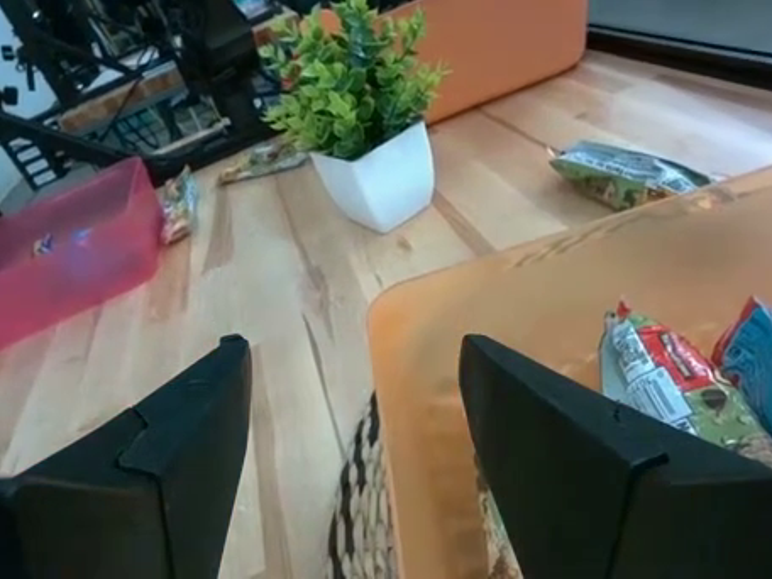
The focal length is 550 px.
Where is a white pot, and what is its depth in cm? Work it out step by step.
Location: (380, 187)
Edges: (332, 197), (431, 168)
Span in the image = √((431 − 332)² + (197 − 168)²) = 103 px
True span ≈ 7.7 cm
Depth = focal length × true span / span in the image = 550 × 7.7 / 103 = 41.1 cm
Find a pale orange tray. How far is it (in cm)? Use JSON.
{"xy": [727, 242], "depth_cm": 21.7}
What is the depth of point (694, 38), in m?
0.450
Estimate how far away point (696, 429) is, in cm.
18.5
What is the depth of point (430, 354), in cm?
24.7
